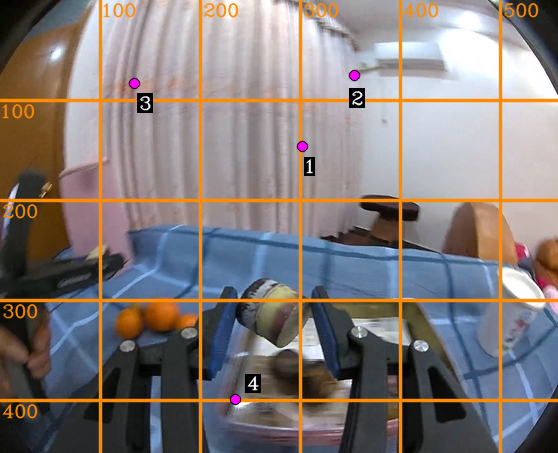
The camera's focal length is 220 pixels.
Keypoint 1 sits 1.57 m from the camera.
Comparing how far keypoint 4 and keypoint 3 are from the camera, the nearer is keypoint 4.
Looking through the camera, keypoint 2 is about 1.75 m away.
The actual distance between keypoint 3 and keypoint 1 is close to 1.29 m.
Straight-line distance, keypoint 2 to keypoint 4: 2.71 m.
